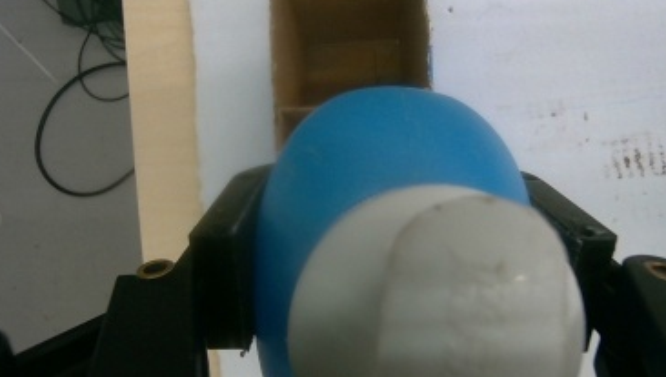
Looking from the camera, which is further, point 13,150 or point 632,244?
point 13,150

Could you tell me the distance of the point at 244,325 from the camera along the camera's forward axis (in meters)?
0.08

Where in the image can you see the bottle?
[386, 157]

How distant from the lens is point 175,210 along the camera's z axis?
0.45 m

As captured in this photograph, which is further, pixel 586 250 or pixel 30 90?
pixel 30 90

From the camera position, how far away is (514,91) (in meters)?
0.39

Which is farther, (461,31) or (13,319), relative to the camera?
(13,319)

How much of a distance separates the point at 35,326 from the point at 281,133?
4.443 ft

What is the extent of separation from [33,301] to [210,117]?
1.15 metres

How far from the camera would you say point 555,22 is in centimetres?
38.8

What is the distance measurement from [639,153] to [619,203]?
0.05m

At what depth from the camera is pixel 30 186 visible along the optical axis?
1192mm

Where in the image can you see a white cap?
(435,294)

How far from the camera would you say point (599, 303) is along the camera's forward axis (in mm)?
76

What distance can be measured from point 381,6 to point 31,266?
52.58 inches

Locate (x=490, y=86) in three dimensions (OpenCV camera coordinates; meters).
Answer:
(0.160, -0.104, 0.395)

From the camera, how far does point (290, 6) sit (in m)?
0.31

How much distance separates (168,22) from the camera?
1.459 ft

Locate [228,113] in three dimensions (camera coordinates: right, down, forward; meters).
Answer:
(-0.114, -0.082, 0.432)
